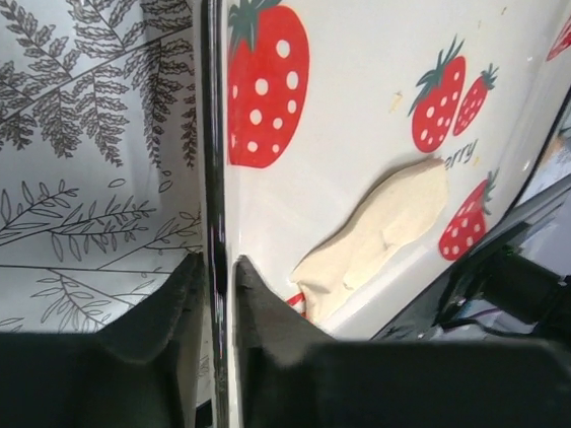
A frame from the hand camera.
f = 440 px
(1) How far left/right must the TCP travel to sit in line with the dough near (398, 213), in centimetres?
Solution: 10.0 cm to the right.
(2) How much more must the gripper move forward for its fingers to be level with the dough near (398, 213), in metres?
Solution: 0.072 m.
